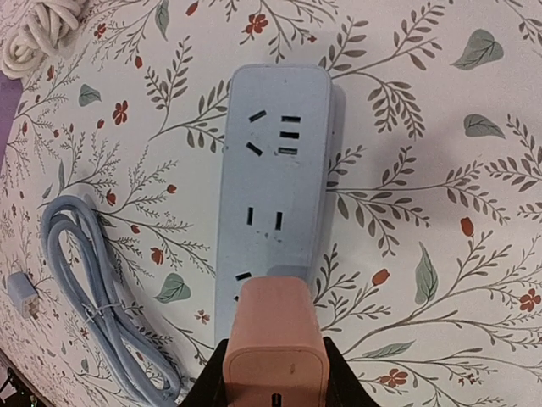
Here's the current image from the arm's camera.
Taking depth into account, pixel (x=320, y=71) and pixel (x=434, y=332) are 14.1 centimetres apart.
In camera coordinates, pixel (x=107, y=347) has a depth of 16.4 centimetres.
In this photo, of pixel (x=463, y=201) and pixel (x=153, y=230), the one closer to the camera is pixel (x=463, y=201).
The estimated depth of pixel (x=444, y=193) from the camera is 12.0 centimetres.
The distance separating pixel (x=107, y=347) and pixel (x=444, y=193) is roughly 22.8 centimetres.
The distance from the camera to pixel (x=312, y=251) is 11.6 centimetres.
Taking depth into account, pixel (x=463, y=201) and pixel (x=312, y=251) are 7.7 centimetres apart.
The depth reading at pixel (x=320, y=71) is 10.5 centimetres.
